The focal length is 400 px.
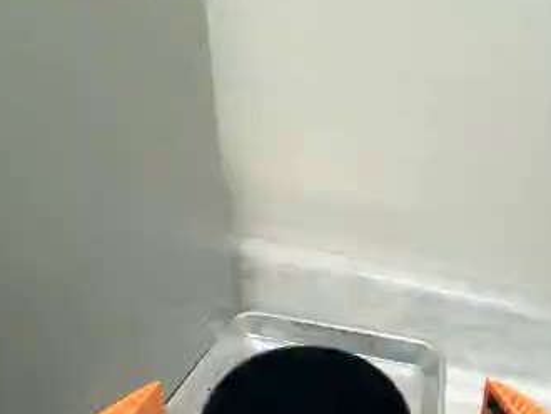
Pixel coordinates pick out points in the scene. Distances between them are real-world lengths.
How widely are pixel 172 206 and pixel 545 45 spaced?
0.30m

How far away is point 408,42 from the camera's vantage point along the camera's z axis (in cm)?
34.3

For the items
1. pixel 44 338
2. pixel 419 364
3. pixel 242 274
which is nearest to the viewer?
pixel 44 338

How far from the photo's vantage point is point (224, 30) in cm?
40.3

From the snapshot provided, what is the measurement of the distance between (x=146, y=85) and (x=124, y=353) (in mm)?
177

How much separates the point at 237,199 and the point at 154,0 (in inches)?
8.32

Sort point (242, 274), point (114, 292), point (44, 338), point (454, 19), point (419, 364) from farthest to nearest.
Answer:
1. point (242, 274)
2. point (419, 364)
3. point (454, 19)
4. point (114, 292)
5. point (44, 338)

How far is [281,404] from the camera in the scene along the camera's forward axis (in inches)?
7.49

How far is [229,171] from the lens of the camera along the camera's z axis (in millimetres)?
452

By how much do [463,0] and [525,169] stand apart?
0.14 metres

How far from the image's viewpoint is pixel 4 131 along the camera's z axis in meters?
0.20

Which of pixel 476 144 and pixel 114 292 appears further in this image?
pixel 476 144

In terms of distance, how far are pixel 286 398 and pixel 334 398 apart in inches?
0.99

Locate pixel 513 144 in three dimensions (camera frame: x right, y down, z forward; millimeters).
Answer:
(196, -51, 330)

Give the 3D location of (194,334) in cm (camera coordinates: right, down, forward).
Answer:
(-7.5, 11.7, 36.1)

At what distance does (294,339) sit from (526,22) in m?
0.34

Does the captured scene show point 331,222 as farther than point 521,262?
Yes

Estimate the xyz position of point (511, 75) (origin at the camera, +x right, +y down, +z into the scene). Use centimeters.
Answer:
(18.2, -9.9, 31.9)

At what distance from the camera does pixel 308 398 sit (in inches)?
7.46

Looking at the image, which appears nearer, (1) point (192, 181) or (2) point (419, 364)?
(1) point (192, 181)

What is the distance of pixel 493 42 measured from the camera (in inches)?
12.50

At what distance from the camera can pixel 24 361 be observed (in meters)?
0.21

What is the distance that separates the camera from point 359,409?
0.574ft
